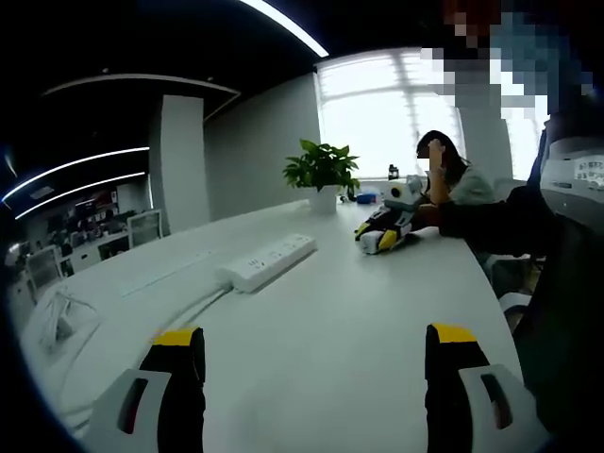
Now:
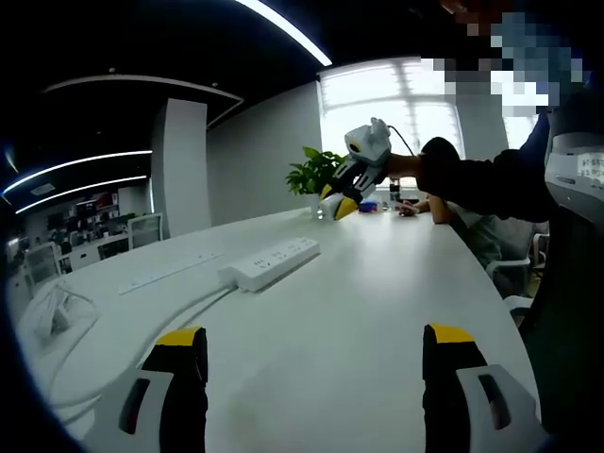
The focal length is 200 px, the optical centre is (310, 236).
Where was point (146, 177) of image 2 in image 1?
[145, 174]
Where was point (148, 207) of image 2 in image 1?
[147, 203]
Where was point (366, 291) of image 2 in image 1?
[362, 289]
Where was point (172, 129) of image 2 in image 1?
[168, 125]
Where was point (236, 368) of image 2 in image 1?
[232, 371]
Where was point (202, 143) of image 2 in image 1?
[199, 138]
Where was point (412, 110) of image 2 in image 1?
[411, 101]
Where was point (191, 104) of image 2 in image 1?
[186, 99]
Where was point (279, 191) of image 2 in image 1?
[277, 183]
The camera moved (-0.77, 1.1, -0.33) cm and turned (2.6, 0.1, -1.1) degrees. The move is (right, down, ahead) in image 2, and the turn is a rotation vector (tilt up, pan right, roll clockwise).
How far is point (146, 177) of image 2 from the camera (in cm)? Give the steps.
In image 1: (145, 174)
Lens distortion: too large to triangulate
Depth ~ 428.4 cm
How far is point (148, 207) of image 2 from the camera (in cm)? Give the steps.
In image 1: (147, 203)
Lens distortion: too large to triangulate
Depth ~ 443.5 cm
